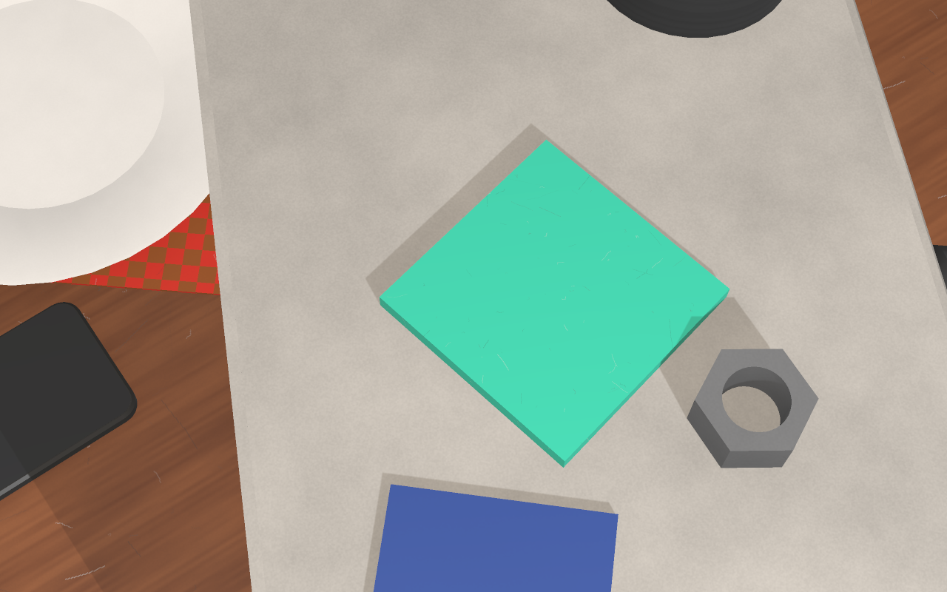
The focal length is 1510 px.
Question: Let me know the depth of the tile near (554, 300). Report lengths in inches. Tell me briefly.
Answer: The tile near (554, 300) sits about 18.6 inches away.

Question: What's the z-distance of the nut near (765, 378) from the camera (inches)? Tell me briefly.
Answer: It's 18.0 inches away.

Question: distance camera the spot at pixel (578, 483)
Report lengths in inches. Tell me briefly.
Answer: The camera is 17.9 inches from the spot at pixel (578, 483).

